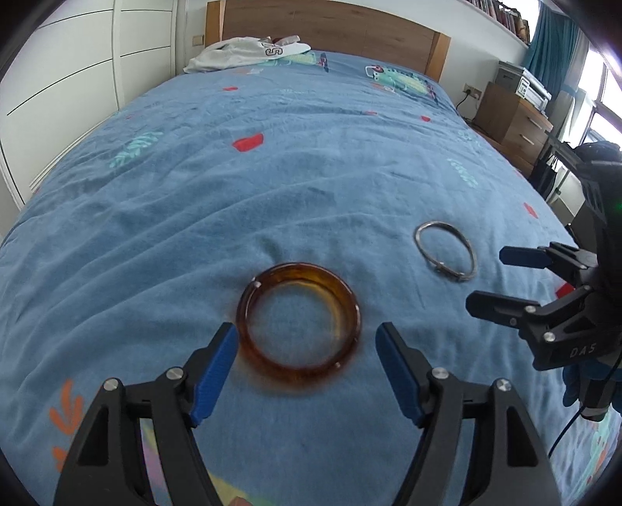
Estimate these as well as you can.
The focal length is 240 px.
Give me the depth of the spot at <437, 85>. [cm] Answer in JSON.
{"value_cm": 93.2}
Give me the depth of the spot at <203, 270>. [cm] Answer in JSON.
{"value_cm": 14.9}
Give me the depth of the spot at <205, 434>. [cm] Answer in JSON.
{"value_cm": 9.3}
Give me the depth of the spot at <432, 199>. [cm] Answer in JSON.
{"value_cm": 24.1}
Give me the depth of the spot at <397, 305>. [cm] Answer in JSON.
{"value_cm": 15.4}
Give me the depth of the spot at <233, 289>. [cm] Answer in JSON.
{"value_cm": 14.5}
